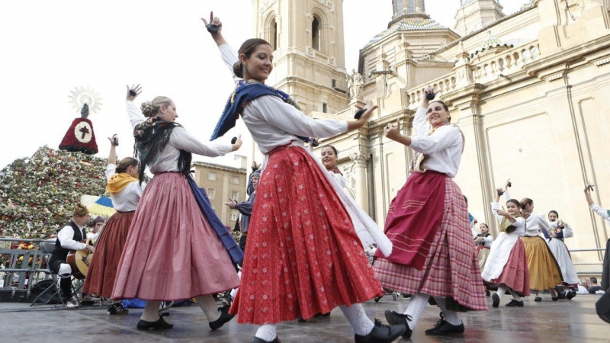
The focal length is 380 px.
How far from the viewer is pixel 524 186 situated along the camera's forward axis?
40.8 ft

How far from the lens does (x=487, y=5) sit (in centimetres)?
3600

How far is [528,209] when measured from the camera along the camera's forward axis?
6848 millimetres

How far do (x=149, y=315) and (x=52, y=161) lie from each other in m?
12.5

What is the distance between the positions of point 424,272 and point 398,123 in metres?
1.14

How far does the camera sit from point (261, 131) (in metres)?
2.43

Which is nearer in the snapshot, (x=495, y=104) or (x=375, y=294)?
(x=375, y=294)

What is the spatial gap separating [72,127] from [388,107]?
497 inches

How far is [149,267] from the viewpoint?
3047 mm

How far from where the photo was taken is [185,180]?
354 centimetres

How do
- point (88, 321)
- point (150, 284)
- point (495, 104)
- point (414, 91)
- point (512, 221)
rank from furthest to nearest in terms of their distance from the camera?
1. point (414, 91)
2. point (495, 104)
3. point (512, 221)
4. point (88, 321)
5. point (150, 284)

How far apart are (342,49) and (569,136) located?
20.8 m

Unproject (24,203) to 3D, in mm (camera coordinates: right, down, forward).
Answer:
(-8641, 976, 11805)

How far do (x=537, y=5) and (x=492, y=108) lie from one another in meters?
3.96

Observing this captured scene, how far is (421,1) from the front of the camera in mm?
34000

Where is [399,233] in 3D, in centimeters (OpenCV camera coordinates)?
(76, 50, 308)

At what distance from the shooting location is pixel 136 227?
10.7 feet

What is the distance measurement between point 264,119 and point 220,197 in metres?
39.4

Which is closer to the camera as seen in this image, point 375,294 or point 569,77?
point 375,294

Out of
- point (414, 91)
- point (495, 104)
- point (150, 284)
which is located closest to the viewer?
point (150, 284)

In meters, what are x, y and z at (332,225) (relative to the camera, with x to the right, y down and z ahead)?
(0.15, 0.31, 2.17)

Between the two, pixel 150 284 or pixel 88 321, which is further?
pixel 88 321

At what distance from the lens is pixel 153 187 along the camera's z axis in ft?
11.3
